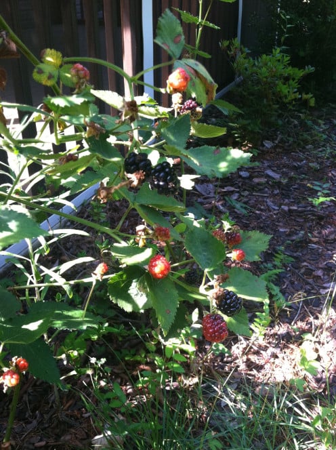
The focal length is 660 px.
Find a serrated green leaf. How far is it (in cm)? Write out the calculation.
Position in the image: (215, 160)
Endpoints: (183, 160), (248, 160)
Span in the image = 248 - 183 = 65 px
True span: about 4.5 cm
Depth = focal length * true span / span in the image = 660 * 4.5 / 65 = 45.7 cm
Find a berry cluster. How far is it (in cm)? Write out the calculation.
Position in the image: (156, 173)
Endpoints: (125, 158), (178, 187)
Span in the image = sqrt((178 - 125)^2 + (187 - 158)^2) = 60 px
True span: about 4.4 cm
Depth = focal length * true span / span in the image = 660 * 4.4 / 60 = 48.4 cm
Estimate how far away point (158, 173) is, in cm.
48.1
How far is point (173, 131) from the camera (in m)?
0.45
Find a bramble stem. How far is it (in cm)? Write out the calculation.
Position in the image: (12, 412)
Endpoints: (6, 442), (20, 375)
Span in the image = sqrt((20 - 6)^2 + (442 - 375)^2) = 68 px
True span: about 5.7 cm
Depth = focal length * true span / span in the image = 660 * 5.7 / 68 = 55.3 cm
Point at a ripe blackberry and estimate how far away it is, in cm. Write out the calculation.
Position in the image: (164, 179)
Endpoints: (158, 163), (170, 193)
Span in the image = sqrt((170 - 158)^2 + (193 - 163)^2) = 32 px
True span: about 2.3 cm
Depth = focal length * true span / span in the image = 660 * 2.3 / 32 = 47.4 cm
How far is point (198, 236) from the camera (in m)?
0.55
